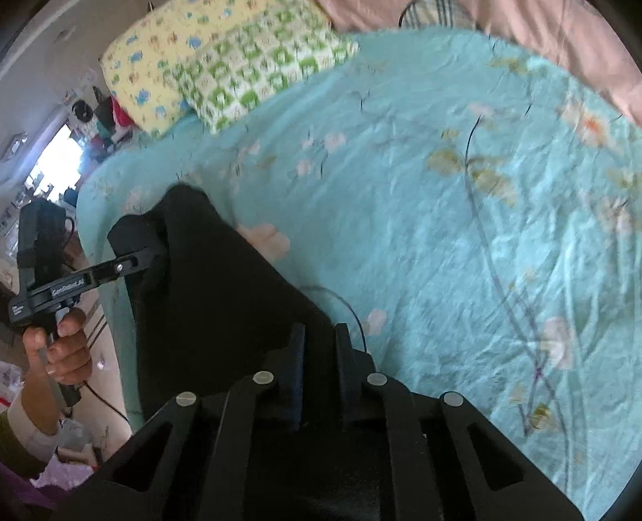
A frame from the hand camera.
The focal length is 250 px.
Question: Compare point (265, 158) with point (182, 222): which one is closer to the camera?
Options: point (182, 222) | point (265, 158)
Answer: point (182, 222)

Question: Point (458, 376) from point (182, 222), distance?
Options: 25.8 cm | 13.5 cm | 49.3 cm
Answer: 25.8 cm

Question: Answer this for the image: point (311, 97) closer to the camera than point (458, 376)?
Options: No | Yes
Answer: No

